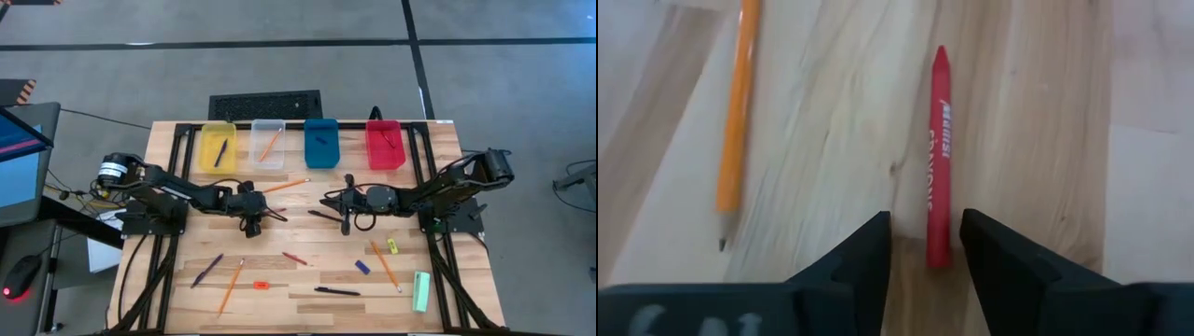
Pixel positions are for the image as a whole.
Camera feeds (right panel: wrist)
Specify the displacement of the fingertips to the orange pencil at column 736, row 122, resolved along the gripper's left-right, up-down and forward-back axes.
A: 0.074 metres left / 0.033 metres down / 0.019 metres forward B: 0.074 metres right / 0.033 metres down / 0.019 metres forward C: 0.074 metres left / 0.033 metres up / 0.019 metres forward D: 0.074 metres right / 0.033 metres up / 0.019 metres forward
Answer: C
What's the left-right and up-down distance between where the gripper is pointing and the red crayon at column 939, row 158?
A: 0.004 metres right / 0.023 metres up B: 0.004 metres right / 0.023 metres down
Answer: A
